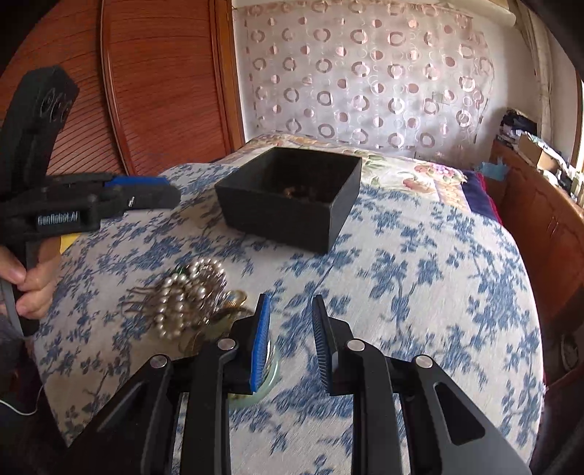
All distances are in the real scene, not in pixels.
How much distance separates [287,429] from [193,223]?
0.830 feet

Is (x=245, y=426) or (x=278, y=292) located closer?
(x=245, y=426)

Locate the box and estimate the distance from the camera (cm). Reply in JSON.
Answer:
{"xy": [277, 219], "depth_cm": 21.1}

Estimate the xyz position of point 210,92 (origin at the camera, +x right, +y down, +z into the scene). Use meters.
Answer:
(-0.467, -0.889, 1.016)

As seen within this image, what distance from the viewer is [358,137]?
183.2 cm

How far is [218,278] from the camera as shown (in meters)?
0.195

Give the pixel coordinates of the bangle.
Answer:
(272, 376)

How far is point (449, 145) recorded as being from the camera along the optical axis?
1.455 meters

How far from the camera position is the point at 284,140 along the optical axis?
1.327 metres

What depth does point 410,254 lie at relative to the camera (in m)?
0.208

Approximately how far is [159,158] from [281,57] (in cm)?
157.0

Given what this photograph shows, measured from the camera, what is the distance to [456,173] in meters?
0.994

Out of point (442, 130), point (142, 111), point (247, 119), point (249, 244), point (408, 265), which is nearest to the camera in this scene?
point (408, 265)

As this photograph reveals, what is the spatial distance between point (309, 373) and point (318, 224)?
120 millimetres

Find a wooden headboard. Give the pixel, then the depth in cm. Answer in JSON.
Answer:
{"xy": [157, 91], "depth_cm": 71.6}

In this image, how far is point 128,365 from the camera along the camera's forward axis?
0.434 ft

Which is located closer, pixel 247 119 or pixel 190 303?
pixel 190 303

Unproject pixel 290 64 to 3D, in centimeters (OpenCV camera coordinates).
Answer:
(-0.1, -166.4, 156.1)

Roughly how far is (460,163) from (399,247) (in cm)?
204.6

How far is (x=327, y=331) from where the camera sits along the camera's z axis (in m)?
0.088

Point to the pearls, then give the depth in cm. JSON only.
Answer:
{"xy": [190, 292], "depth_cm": 18.0}
